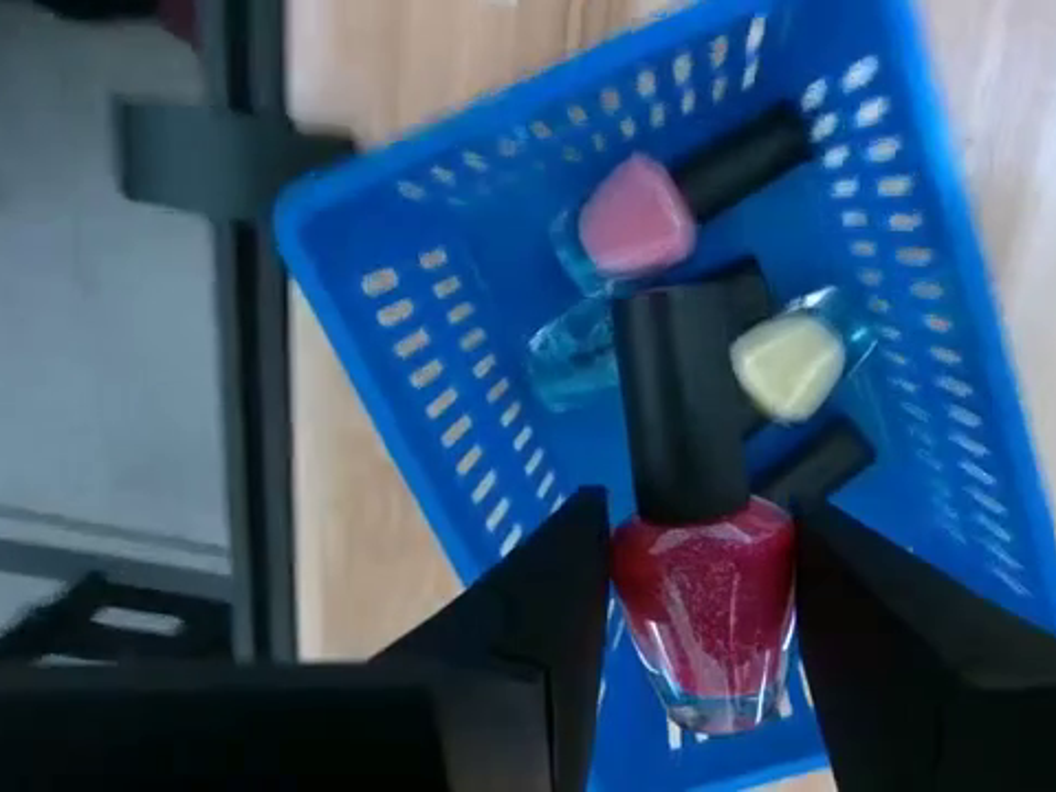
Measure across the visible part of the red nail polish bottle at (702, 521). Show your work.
Real size ≈ 5.8 cm
Opposite edges: (702, 284), (702, 731)
Size in the image = 731 − 284 = 447 px
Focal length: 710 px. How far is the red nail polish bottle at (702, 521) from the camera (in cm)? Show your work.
Distance from the camera = focal length × real size / size in the image = 710 × 5.8 / 447 = 9.2 cm
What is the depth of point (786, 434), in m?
0.189
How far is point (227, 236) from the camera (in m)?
0.185
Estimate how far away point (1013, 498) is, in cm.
13.8
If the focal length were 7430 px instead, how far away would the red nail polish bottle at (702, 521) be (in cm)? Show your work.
Distance from the camera = focal length × real size / size in the image = 7430 × 5.8 / 447 = 96.4 cm
